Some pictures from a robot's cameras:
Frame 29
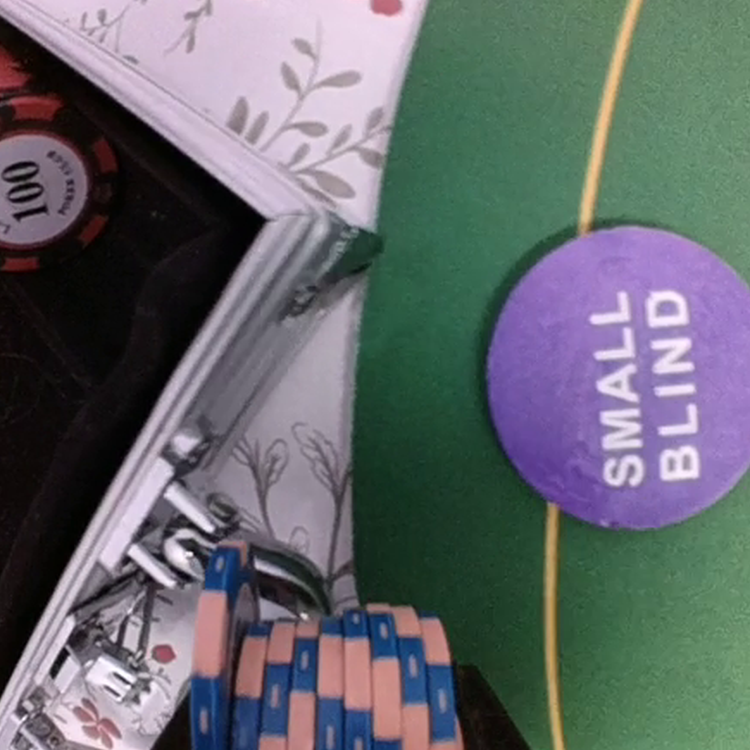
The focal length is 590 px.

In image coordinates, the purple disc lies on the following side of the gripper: right.
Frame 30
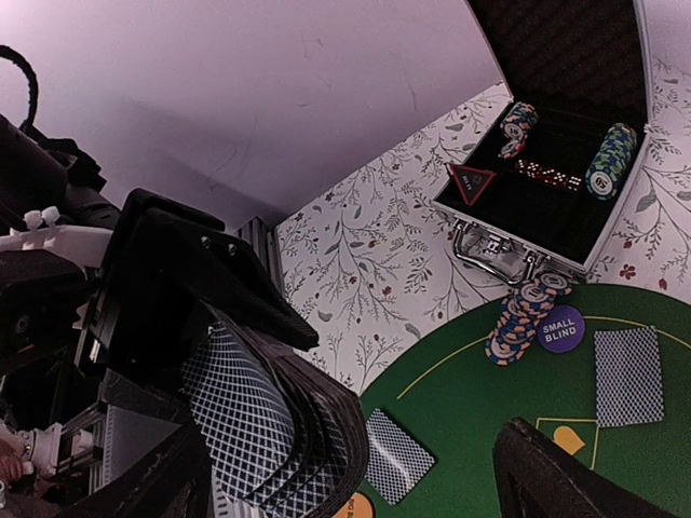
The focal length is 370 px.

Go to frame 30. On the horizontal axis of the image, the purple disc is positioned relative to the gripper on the right.
